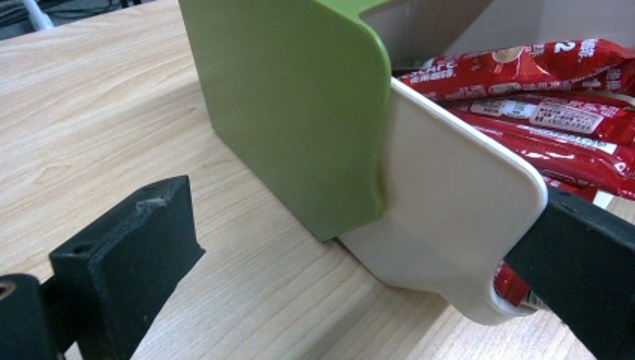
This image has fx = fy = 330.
Prompt: is the spot at x=517, y=312 more distant from the lens than the spot at x=524, y=321
Yes or no?
Response: no

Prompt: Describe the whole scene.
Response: A green plastic piece and a white one stand side by side on a light wood-grain surface. Shiny red packets with white printing are piled on the right. Two black gripper fingers reach in from the lower left and the right edge.

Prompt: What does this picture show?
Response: A gripper's black fingers are near green and white plastic bins on a wood-grain table, with shiny red packets inside.

Prompt: Is the point at pixel x=451, y=197 nearer the camera than the sachets at pixel x=541, y=83, or is it the reverse?
Response: the point at pixel x=451, y=197

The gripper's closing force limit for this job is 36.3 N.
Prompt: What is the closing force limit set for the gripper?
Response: The closing force limit is 36.3 N.

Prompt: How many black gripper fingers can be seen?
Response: Two black gripper fingers can be seen.

Prompt: Checking: how far is the spot at x=328, y=39 from my camera right now, in millimeters?
Response: 95mm

